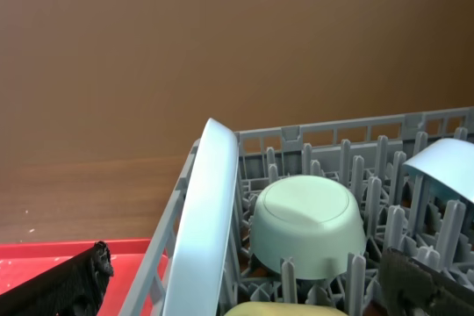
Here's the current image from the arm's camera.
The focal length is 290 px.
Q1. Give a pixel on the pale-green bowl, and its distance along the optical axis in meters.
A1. (309, 224), 0.247m

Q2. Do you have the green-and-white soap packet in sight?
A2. No.

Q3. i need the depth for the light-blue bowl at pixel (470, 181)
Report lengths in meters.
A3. Roughly 0.245m.

